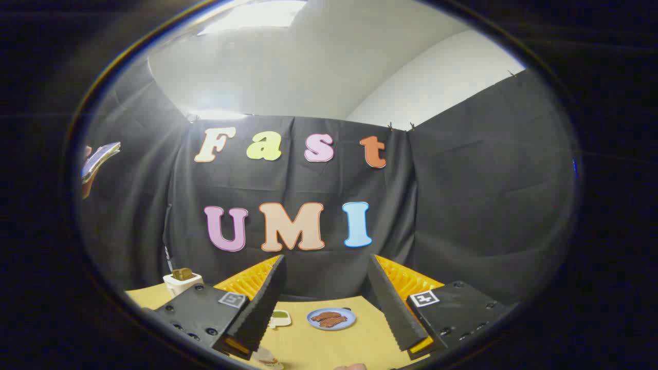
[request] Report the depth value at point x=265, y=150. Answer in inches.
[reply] Estimated at 37.5 inches.
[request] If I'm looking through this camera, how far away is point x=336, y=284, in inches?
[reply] Roughly 32.1 inches.
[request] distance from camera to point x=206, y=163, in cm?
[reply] Point x=206, y=163 sits about 86.7 centimetres away.
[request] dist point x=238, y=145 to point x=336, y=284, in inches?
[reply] Close to 45.0 inches.
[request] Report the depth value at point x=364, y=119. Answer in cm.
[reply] Looks like 188.1 centimetres.
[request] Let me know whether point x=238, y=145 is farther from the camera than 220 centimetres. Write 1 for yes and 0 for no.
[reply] 0
